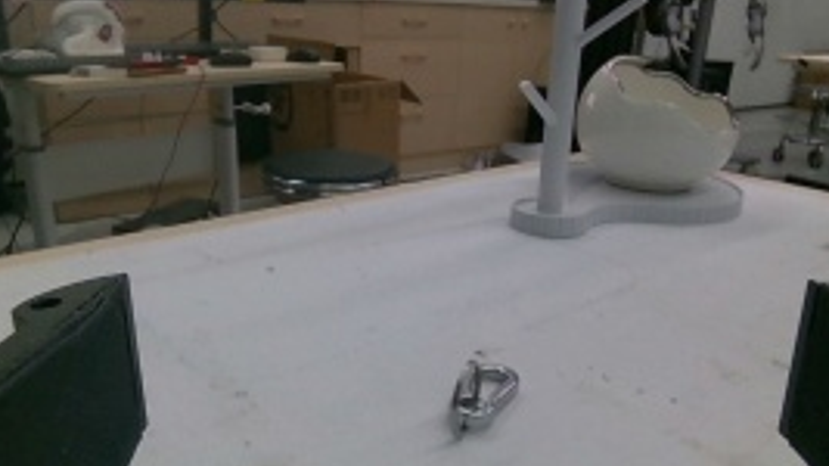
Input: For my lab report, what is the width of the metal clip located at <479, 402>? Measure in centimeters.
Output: 2.2
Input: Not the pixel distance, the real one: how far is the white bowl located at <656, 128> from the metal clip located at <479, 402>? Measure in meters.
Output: 0.349
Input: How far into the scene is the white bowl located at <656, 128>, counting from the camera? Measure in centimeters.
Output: 53.8
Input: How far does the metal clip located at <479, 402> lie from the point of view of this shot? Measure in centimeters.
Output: 28.5
